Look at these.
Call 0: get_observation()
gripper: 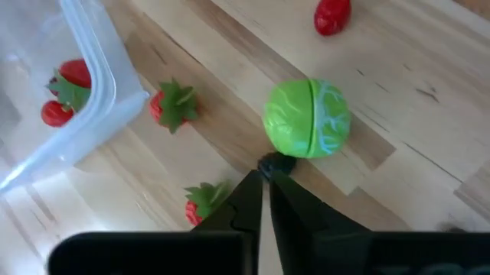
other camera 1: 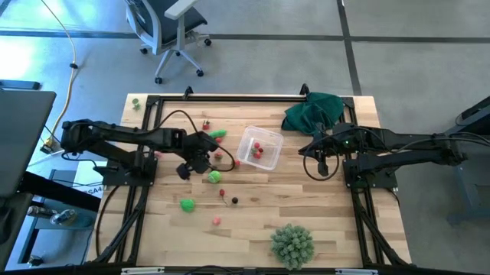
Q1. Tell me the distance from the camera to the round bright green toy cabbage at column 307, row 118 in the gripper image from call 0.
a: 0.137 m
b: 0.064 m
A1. a

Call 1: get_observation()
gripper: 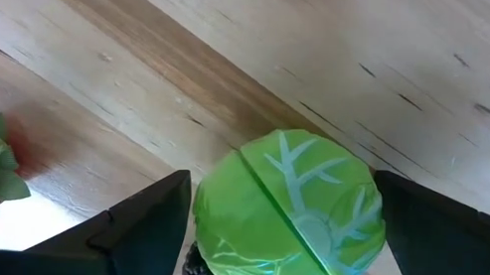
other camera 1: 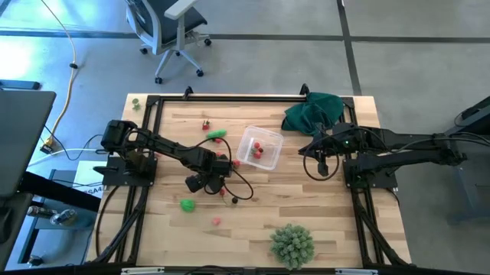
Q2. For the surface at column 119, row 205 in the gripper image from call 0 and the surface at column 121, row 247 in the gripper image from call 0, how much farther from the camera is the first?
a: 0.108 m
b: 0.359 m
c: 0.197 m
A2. c

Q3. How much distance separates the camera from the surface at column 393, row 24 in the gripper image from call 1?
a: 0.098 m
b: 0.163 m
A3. a

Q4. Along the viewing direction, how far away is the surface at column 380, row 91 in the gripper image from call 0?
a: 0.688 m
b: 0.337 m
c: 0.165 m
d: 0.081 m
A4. c

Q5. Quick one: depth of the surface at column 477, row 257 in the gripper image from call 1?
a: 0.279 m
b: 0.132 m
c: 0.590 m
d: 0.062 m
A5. d

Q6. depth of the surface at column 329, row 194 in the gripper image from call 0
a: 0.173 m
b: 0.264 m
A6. a

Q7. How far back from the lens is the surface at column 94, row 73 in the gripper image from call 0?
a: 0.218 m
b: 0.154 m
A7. b

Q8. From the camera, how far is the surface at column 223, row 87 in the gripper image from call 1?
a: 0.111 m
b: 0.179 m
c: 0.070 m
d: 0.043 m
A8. a

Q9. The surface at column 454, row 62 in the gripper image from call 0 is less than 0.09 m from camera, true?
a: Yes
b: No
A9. b

